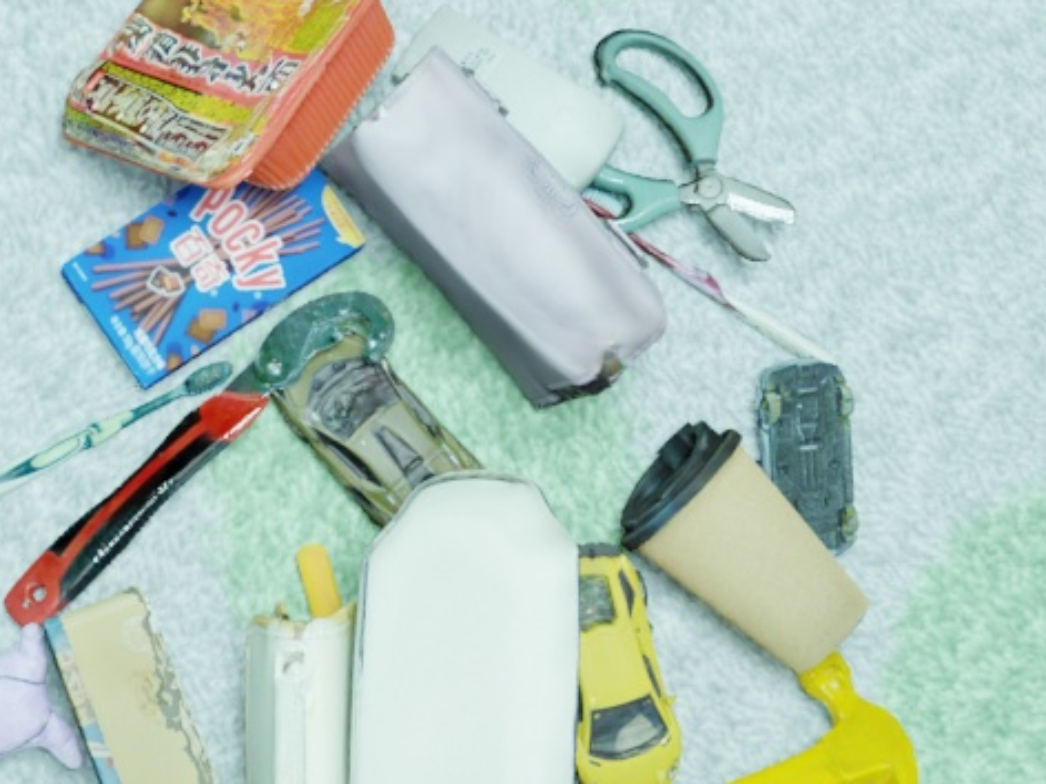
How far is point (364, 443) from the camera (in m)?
1.14
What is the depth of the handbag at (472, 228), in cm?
112.3
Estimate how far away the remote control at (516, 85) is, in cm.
119.2
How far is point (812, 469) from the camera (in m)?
1.18
